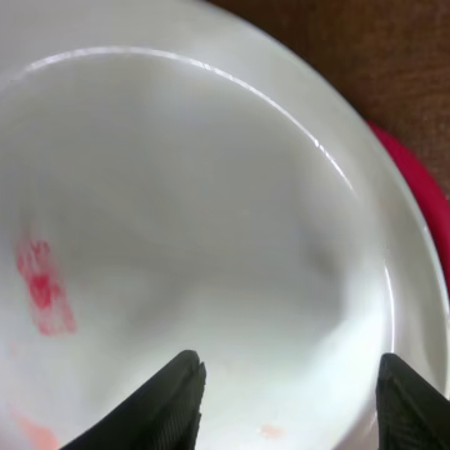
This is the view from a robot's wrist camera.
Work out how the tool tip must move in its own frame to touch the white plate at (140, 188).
Left: 45mm; up: 30mm; forward: 45mm.
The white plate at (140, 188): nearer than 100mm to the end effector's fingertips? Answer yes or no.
Yes.
